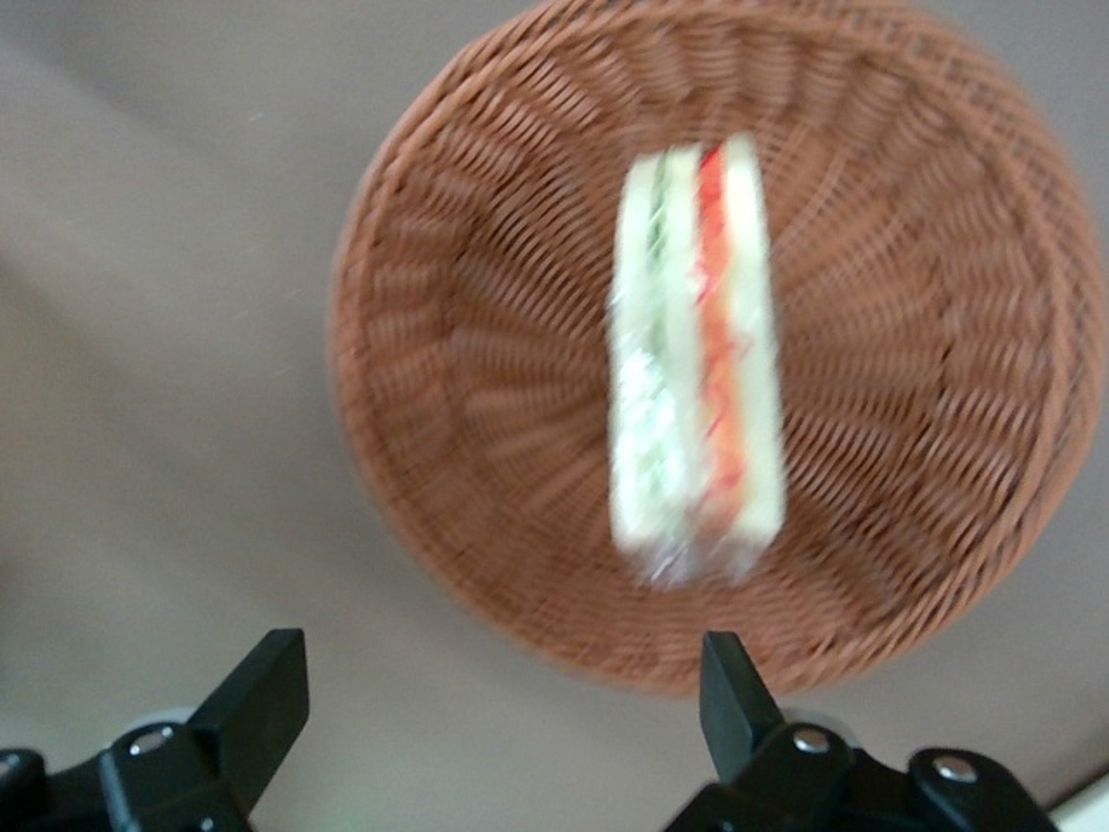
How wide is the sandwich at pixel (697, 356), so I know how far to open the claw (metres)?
About 0.054 metres.
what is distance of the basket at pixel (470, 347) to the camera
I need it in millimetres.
About 322 millimetres.
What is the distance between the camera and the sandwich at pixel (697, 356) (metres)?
About 0.216 metres.
